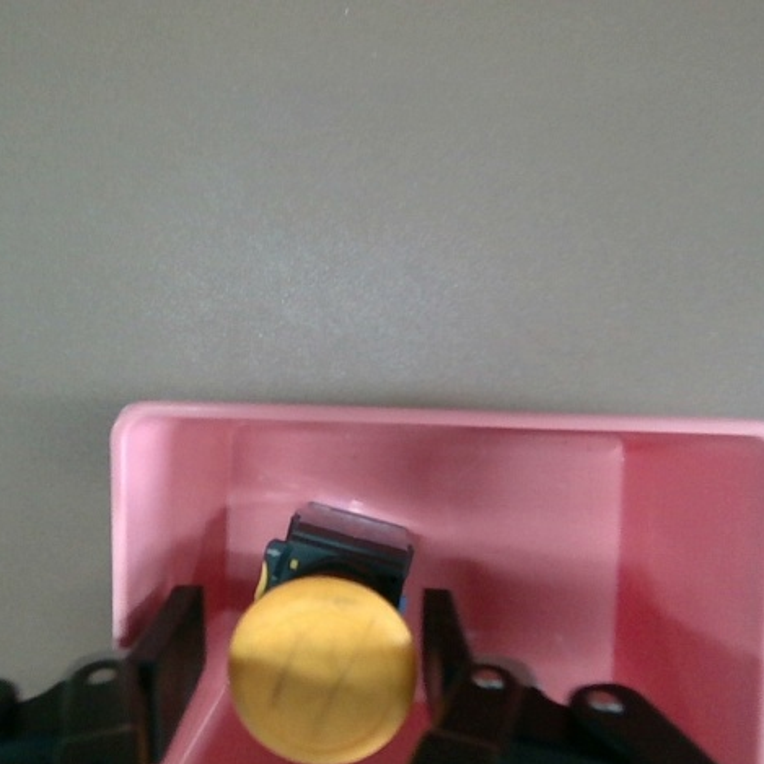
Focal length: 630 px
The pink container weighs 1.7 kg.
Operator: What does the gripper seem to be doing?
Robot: It seems to be picking up an item from a bin or placing it there.
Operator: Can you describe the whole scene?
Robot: A pink plastic bin sits on a plain grey surface, with part of it out of view. Two dark gripper fingers reach in from the bottom edge, on either side of an object with a round yellow top and a dark body. The rest of the bin that can be seen looks empty.
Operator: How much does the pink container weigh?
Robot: 1.7 kg
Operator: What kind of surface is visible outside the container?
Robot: A plain grey surface
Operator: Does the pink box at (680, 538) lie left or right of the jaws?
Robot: Right
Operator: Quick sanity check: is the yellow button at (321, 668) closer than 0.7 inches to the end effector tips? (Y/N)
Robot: N
